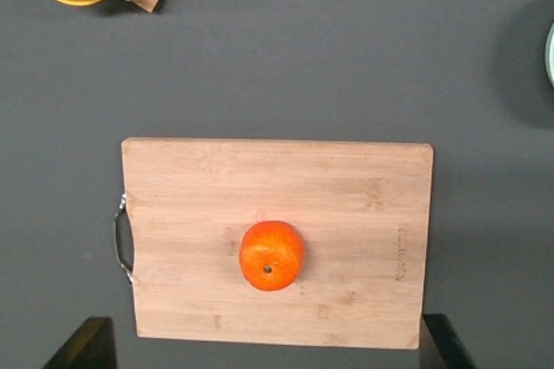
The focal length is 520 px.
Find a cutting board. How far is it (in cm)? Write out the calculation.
Position in the image: (357, 197)
Edge pixels: (134, 239), (425, 246)
Span in pixels = √((425 - 134)² + (246 - 239)²) = 291 px
True span ≈ 32.3 cm
Depth = focal length × true span / span in pixels = 520 × 32.3 / 291 = 57.7 cm
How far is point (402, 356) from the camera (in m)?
0.610
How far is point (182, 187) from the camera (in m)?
0.566
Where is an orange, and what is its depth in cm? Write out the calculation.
Position in the image: (273, 247)
Edge pixels: (271, 221), (271, 290)
Span in pixels = 290 - 221 = 69 px
True span ≈ 6.9 cm
Depth = focal length × true span / span in pixels = 520 × 6.9 / 69 = 52.0 cm
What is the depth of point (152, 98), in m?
0.557
